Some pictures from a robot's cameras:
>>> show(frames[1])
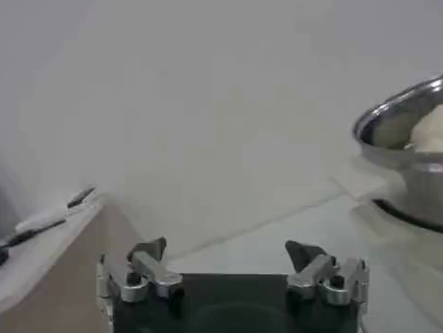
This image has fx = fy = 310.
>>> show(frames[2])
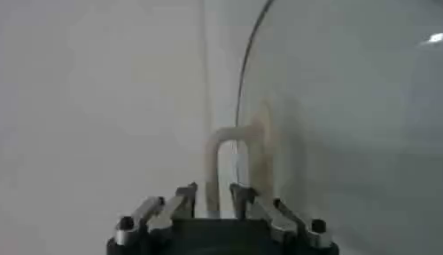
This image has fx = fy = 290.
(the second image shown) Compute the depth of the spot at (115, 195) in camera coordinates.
511 mm.

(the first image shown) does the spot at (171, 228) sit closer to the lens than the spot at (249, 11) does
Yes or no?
No.

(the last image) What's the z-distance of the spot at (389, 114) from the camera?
148 mm.

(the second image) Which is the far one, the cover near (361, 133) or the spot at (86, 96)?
The spot at (86, 96).

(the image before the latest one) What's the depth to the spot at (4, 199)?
707 mm.

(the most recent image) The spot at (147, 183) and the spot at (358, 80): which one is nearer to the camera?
The spot at (358, 80).

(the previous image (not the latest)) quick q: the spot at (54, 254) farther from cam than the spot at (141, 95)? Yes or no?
No.

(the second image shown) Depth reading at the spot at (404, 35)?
134 mm.

